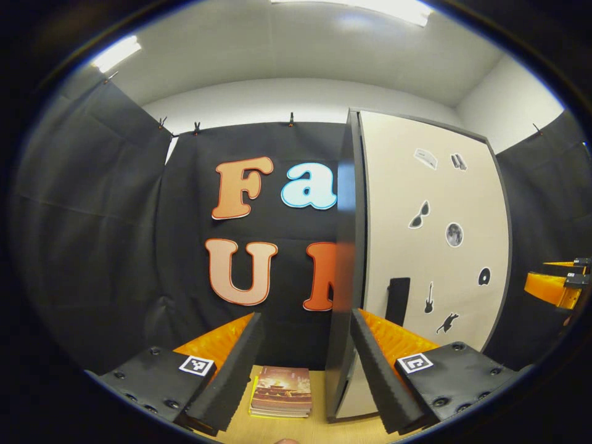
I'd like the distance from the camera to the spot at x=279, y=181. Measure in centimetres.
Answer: Approximately 87 cm.
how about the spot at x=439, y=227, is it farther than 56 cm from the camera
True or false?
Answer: False
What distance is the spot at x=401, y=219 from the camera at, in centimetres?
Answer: It's about 28 cm away.
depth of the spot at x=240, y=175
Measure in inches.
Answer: 35 in or so.
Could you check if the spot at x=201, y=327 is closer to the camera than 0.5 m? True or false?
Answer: False
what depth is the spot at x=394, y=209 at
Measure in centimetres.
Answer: 29 cm from the camera.
